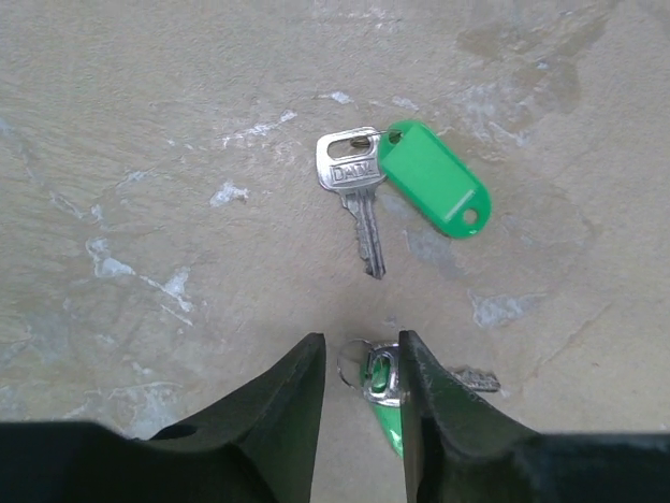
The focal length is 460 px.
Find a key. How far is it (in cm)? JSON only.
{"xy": [350, 174], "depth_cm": 16.3}
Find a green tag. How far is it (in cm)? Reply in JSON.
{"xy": [435, 180], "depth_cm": 16.2}
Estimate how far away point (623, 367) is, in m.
0.183
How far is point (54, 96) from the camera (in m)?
0.153
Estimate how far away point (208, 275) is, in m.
0.165
